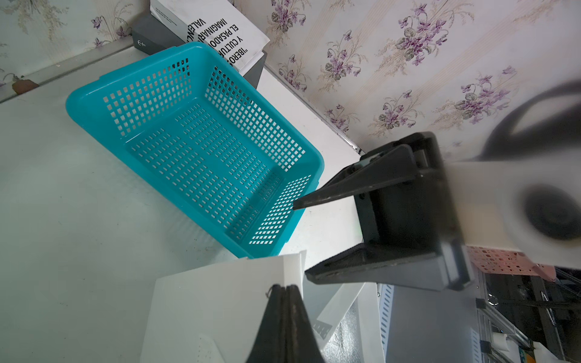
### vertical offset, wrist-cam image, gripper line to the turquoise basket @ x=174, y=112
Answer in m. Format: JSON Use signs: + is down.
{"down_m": -0.010}

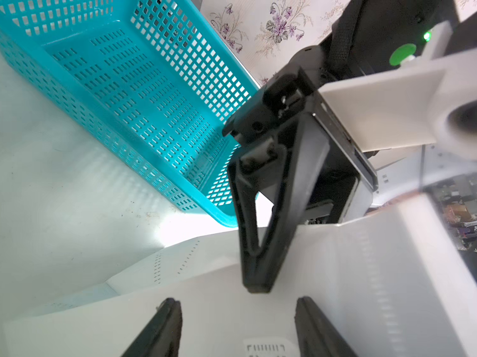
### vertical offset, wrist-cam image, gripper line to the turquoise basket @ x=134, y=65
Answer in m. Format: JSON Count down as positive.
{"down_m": -0.097}

